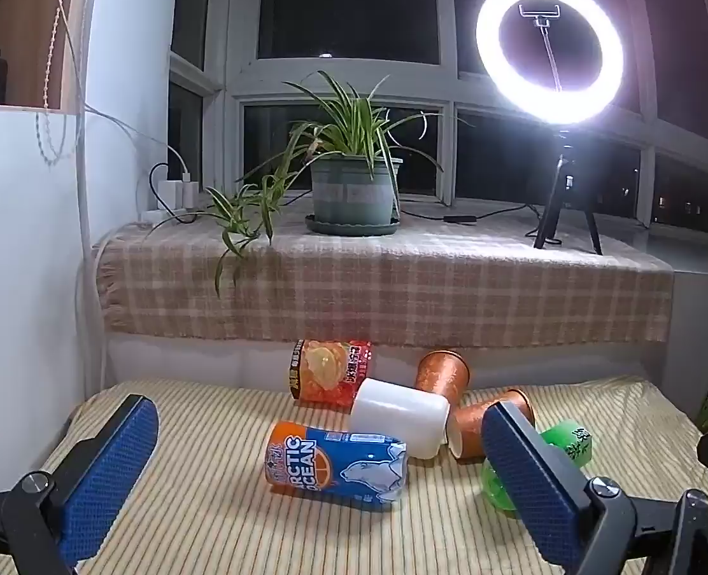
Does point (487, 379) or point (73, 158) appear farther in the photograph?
point (487, 379)

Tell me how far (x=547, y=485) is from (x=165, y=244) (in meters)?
0.521

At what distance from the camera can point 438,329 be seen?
520mm

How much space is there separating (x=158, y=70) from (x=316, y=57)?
0.599 metres

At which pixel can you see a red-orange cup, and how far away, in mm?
(329, 371), 454 mm

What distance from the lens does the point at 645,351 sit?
56.7cm

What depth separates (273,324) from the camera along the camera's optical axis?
0.512 metres

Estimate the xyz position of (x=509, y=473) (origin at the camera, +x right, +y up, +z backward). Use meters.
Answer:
(0.041, -0.048, -0.089)

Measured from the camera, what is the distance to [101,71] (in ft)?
1.429

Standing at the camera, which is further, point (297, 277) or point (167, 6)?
point (167, 6)

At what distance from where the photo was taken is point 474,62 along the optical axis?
109.9 centimetres

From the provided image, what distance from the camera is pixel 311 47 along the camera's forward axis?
3.539ft

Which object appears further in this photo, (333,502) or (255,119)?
(255,119)

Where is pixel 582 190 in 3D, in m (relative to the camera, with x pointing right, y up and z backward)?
(0.382, 0.159, -0.559)

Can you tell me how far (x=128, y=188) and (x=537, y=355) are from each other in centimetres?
71.6

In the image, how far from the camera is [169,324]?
506mm

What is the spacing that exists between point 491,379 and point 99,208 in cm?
64.3

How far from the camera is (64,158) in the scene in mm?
399
